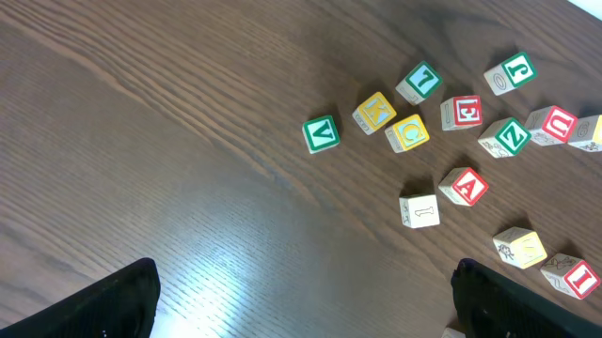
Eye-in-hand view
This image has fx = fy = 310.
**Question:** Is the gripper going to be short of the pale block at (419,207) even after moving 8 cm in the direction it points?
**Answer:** Yes

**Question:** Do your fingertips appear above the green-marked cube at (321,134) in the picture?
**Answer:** No

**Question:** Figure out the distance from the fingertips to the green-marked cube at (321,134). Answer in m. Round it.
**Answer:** 0.22 m

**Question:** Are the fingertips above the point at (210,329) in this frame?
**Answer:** Yes

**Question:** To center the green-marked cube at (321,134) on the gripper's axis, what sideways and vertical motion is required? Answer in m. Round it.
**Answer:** 0.02 m to the right; 0.03 m down

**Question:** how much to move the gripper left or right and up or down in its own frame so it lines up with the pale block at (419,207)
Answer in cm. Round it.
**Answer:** 12 cm to the right; 10 cm down

